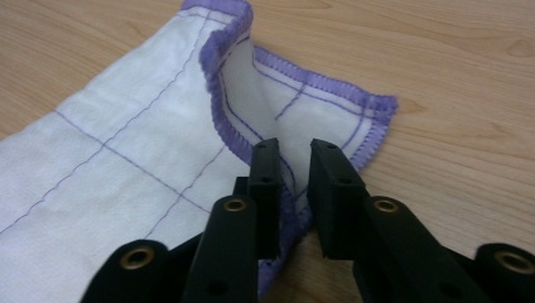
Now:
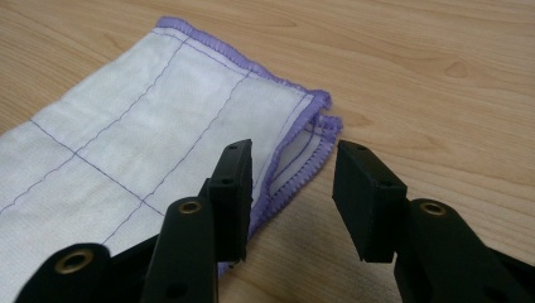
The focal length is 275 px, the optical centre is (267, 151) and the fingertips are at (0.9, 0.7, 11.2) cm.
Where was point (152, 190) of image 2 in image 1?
[189, 182]
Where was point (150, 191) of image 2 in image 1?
[188, 184]
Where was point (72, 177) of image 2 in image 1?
[103, 170]
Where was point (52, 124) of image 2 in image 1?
[77, 114]
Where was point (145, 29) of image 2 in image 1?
[169, 15]
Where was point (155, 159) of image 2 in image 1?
[192, 149]
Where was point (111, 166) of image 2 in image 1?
[144, 157]
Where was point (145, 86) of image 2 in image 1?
[174, 72]
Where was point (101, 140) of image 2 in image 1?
[131, 130]
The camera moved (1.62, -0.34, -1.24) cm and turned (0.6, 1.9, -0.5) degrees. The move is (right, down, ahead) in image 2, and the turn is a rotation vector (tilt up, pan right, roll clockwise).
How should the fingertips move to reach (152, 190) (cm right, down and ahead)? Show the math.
In image 1: (189, 182)
Lens distortion: small
Without the rotation = (189, 182) rotated by (-0.6, -1.9, 0.5) degrees = (179, 185)
Parallax in x = 179 - 152 = 27 px
Pixels from centre = 179 - 267 = -88 px
Depth = (focal length * move right - pixels from centre * move ahead) / parallax = (275 * 1.62 - (-88) * (-1.24)) / 27 = (445.5 - 109.12) / 27 = 336.38 / 27 = 12.5 cm
Right of the camera = (x - centre x) * depth / focal length = (152 - 267) * 12.5 / 275 = -5.2 cm
Down from the camera = (y - centre y) * depth / focal length = (190 - 151) * 12.5 / 275 = 1.8 cm
Offset = (right, down, depth) - fingertips = (-5.2, 1.8, 12.5) - (0.9, 0.7, 11.2) = (-6.1, 1.1, 1.3) cm
Would closing now pinch that exact spot? no
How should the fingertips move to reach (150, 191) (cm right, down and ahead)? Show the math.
In image 1: (188, 184)
Lens distortion: small
Without the rotation = (188, 184) rotated by (-0.6, -1.9, 0.5) degrees = (178, 187)
Parallax in x = 178 - 150 = 28 px
Pixels from centre = 178 - 267 = -89 px
Depth = (focal length * move right - pixels from centre * move ahead) / parallax = (275 * 1.62 - (-89) * (-1.24)) / 28 = (445.5 - 110.36) / 28 = 335.14 / 28 = 12.0 cm
Right of the camera = (x - centre x) * depth / focal length = (150 - 267) * 12.0 / 275 = -5.1 cm
Down from the camera = (y - centre y) * depth / focal length = (191 - 151) * 12.0 / 275 = 1.7 cm
Offset = (right, down, depth) - fingertips = (-5.1, 1.7, 12.0) - (0.9, 0.7, 11.2) = (-6.0, 1.0, 0.8) cm
Would closing now pinch that exact spot? no
